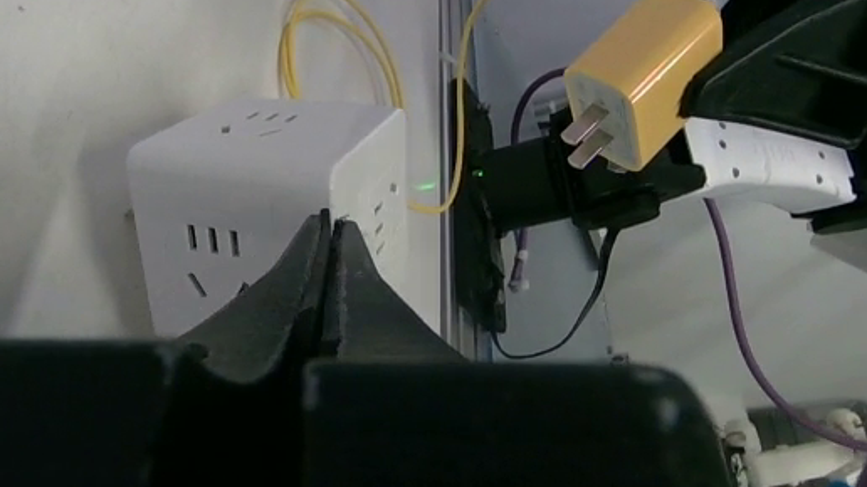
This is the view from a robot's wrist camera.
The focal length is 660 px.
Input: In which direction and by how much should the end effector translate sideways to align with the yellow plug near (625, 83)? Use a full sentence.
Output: The off-center distance of the yellow plug near (625, 83) from the gripper centerline is 3.3 inches to the right.
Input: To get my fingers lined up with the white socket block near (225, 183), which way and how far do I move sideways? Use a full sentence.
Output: The left/right gap between the gripper fingers and the white socket block near (225, 183) measures 1.0 inches to the left.
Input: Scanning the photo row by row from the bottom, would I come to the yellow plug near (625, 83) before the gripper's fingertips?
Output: No.
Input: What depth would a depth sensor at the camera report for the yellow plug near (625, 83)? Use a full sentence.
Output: Looking through the camera, the yellow plug near (625, 83) is about 7.6 inches away.
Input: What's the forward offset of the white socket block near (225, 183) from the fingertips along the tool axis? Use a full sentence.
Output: The remaining forward travel before the fingers are even with the white socket block near (225, 183) is 0.5 inches.
